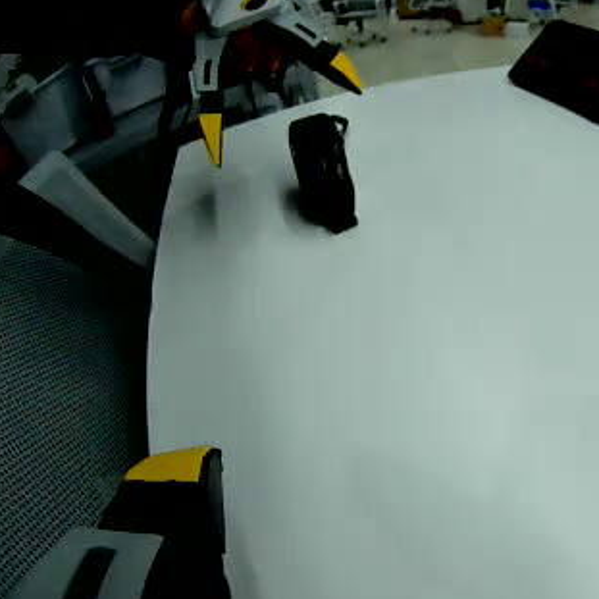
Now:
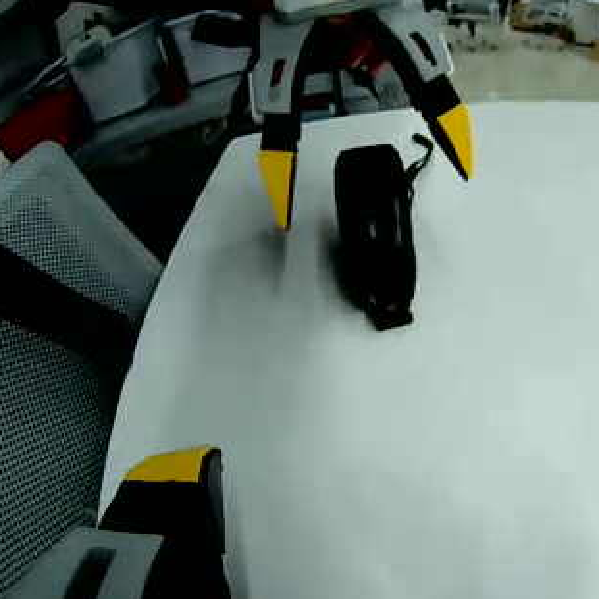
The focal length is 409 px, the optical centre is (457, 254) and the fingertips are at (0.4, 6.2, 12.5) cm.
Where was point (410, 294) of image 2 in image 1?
[354, 206]
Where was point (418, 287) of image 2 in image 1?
[357, 207]
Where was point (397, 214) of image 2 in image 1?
[337, 154]
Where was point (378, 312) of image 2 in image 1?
[333, 223]
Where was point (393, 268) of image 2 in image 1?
[340, 191]
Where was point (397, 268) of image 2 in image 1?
[342, 190]
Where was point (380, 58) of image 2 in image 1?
[289, 60]
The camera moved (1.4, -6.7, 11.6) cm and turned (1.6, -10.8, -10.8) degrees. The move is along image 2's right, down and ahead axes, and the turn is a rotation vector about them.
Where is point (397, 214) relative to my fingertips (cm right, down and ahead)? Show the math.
Same point in image 1: (337, 154)
Lens distortion: too large to triangulate
Depth ≈ 24.0 cm
Right of the camera = (x - centre x) × depth / focal length = (397 - 457) × 24.0 / 409 = -3.5 cm
Down from the camera = (y - centre y) × depth / focal length = (214 - 254) × 24.0 / 409 = -2.3 cm
From the fingertips = (right, down, depth) - fingertips = (-3.5, -2.3, 24.0) - (0.4, 6.2, 12.5) = (-3.9, -8.5, 11.5) cm
Would closing now pinch that exact spot? no
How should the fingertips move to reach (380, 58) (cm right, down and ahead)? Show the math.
Same point in image 1: (289, 60)
Lens distortion: too large to triangulate
Depth ≈ 25.0 cm
Right of the camera ≈ -5.2 cm
Down from the camera ≈ -13.2 cm
From the fingertips = (right, down, depth) - fingertips = (-5.2, -13.2, 25.0) - (0.4, 6.2, 12.5) = (-5.6, -19.4, 12.5) cm
Would closing now pinch that exact spot? no
